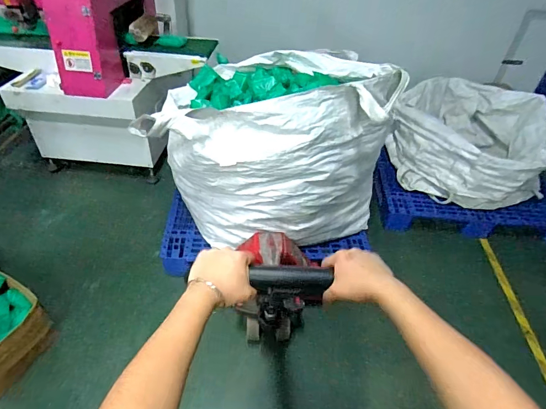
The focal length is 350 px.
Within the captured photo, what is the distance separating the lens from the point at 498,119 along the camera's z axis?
2476 mm

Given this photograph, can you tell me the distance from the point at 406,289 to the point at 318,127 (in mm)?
1031

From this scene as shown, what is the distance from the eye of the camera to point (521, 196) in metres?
2.182

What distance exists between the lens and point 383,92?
1.496 meters

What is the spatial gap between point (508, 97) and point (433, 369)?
8.620 ft

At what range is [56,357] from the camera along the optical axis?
1575 millimetres

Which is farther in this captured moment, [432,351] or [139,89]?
[139,89]

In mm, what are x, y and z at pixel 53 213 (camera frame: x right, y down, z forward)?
(-1449, 56, 2220)

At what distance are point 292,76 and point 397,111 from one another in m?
0.870

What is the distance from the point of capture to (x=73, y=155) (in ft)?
7.070

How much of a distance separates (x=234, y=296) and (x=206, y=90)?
1.505m

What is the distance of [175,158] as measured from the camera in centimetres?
153.8

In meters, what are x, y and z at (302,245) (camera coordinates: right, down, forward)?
(0.139, 0.196, 1.669)

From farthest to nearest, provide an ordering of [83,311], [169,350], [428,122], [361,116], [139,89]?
[428,122] → [139,89] → [83,311] → [361,116] → [169,350]

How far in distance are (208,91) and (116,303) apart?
1216mm

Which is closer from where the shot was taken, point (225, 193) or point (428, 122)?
point (225, 193)

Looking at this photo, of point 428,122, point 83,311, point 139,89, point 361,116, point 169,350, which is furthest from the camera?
point 428,122

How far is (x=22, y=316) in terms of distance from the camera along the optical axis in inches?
54.76

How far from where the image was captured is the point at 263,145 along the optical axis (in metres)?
1.400

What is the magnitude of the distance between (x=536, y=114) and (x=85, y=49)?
8.852 ft

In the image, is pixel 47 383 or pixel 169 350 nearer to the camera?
pixel 169 350

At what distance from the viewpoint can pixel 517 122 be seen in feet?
7.882

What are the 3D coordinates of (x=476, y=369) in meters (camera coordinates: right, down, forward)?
(0.210, 0.171, 0.372)
